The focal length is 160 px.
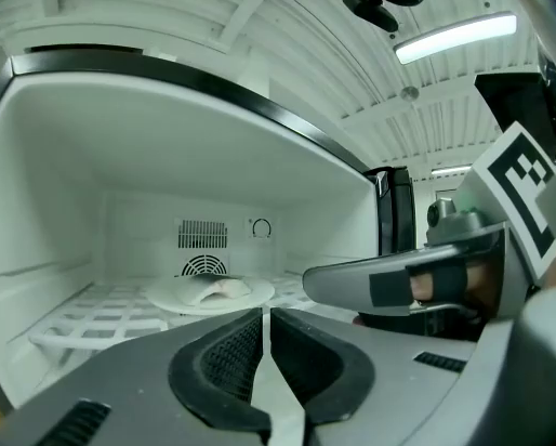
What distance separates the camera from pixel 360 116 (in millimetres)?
2349

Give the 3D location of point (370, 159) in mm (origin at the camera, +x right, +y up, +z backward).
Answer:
(2128, 1457, -3404)

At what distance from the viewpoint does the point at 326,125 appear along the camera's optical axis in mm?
2409

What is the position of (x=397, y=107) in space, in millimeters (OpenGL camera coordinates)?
(1821, 1741, -1900)

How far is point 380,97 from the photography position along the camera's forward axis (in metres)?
1.972

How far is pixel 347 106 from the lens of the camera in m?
2.283

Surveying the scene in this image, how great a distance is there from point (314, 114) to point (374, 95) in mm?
1012

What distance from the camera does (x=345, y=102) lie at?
2.197m

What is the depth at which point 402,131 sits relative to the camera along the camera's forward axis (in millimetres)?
2628

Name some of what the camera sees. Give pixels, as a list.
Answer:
- white wire shelf [81,320]

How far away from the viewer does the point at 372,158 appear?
3452 mm

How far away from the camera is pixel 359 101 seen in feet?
6.968
